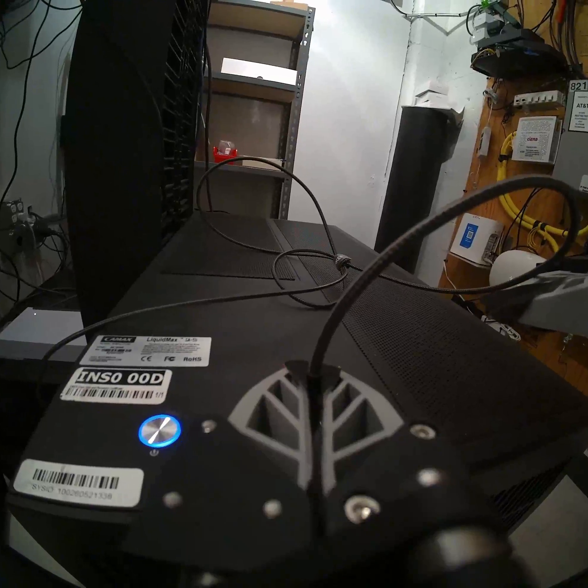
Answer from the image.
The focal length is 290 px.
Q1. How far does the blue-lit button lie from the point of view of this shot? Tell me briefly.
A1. Depth: 11.4 cm.

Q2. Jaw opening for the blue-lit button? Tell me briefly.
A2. Roughly 1.8 cm.

